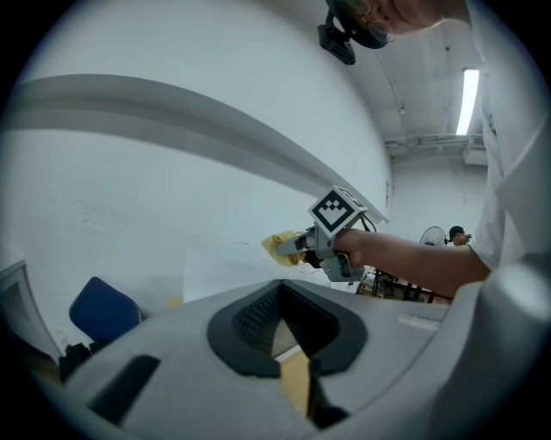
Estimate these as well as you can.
Measure the spot at pixel (296, 186) to the spot seen at (272, 244), straight line. Reply in plain English.
Answer: The direct distance between the spot at pixel (296, 186) and the spot seen at (272, 244) works out to 58.6 centimeters.
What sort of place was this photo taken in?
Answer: It's an indoor room with plain white walls and a bright ceiling light.
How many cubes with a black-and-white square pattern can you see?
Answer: One
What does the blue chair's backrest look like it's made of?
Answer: Plastic or fabric
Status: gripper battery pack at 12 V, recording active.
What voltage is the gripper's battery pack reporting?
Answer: 12 V
